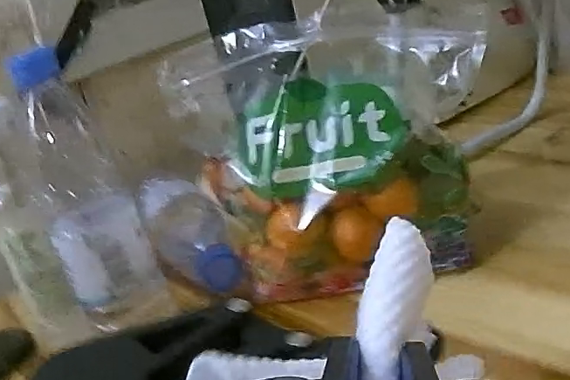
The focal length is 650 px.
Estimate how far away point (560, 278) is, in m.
0.404
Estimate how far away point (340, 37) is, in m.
0.429
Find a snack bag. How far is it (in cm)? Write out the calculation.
Position in the image: (313, 123)
Edges: (319, 23), (342, 292)
Apparent size = √((342 - 319)² + (292 - 23)²) = 270 px
True size ≈ 18.1 cm
Distance from the camera = focal length × true size / apparent size = 650 × 18.1 / 270 = 43.6 cm
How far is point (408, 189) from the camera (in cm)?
42.0
